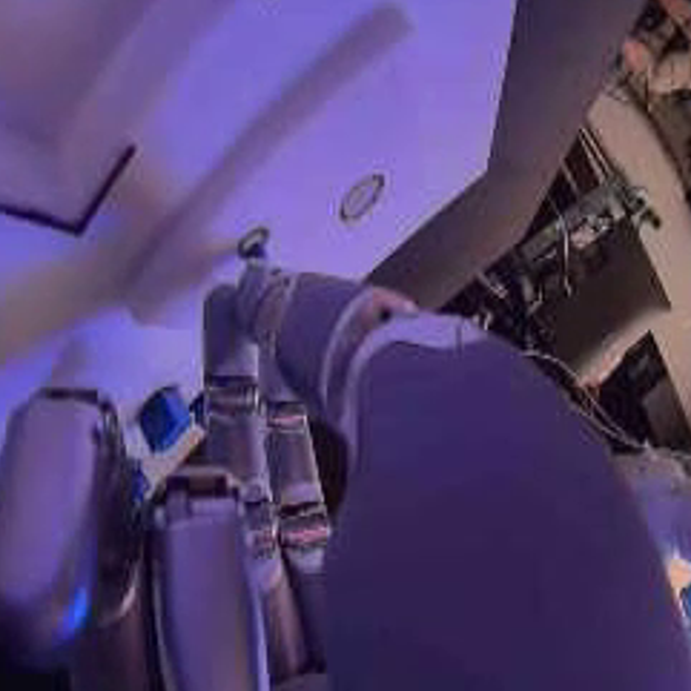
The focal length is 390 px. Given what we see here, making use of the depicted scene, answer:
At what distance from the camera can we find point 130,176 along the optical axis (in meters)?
0.084

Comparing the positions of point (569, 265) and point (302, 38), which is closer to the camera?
point (302, 38)

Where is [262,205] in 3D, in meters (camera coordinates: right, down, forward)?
(-0.028, -0.038, 0.127)

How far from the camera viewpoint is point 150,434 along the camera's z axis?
163mm

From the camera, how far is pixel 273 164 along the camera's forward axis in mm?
115

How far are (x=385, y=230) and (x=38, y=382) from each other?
18.0 centimetres

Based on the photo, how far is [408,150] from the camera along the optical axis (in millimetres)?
167

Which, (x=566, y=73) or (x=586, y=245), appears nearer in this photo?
(x=566, y=73)

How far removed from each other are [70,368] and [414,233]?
0.221 m

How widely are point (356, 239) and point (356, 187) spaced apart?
0.042 metres

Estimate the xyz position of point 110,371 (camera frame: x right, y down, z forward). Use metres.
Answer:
(-0.091, 0.005, 0.134)

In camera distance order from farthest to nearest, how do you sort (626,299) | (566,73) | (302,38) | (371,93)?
(626,299), (566,73), (371,93), (302,38)

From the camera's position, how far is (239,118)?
94mm

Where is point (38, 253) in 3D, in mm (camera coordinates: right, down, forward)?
(-74, -21, 77)

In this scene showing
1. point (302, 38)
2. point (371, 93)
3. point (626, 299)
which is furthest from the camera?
point (626, 299)

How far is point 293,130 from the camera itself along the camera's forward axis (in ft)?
0.362

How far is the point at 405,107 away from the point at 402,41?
0.030m

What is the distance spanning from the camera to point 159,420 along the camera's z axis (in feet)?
0.537

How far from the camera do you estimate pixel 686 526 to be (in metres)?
0.323

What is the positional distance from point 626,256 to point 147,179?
1580 mm

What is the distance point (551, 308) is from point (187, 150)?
1.551 m

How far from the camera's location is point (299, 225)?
15.1 cm

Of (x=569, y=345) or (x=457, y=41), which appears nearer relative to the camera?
(x=457, y=41)
